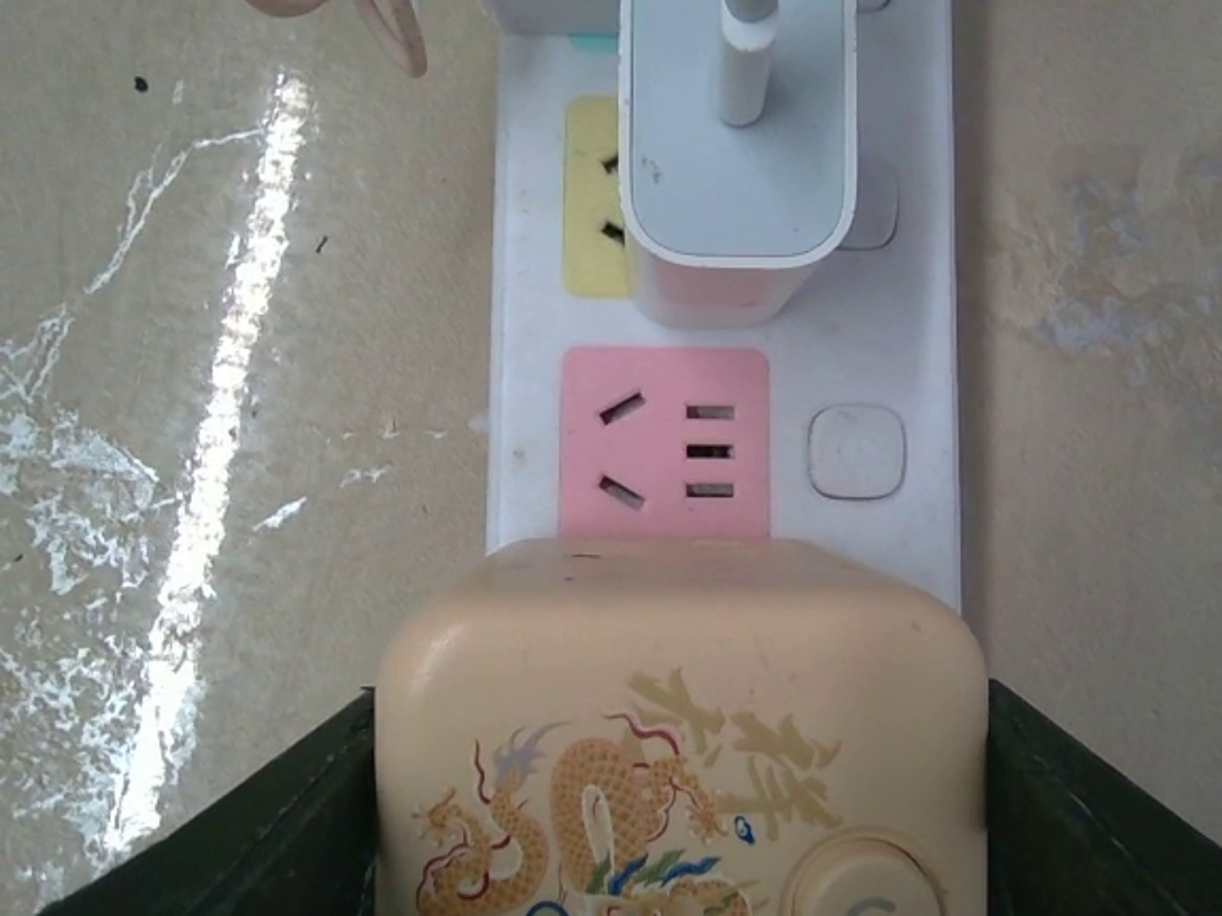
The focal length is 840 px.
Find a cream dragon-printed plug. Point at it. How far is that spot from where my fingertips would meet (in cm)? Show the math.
Where the fingertips would meet: at (686, 735), depth ≈ 9.6 cm
Cream dragon-printed plug: at (659, 749), depth ≈ 7.4 cm
Forward = object depth − fingertip depth = 7.4 − 9.6 = -2.2 cm
Right of the fingertips ≈ -0.2 cm
Down from the fingertips ≈ -0.6 cm
Straight-line distance = √(forward² + right² + down²) = √((-2.2)² + (-0.2)² + (-0.6)²) = 2.3 cm
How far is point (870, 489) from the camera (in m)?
0.157
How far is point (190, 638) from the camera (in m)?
0.163
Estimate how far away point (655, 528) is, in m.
0.152
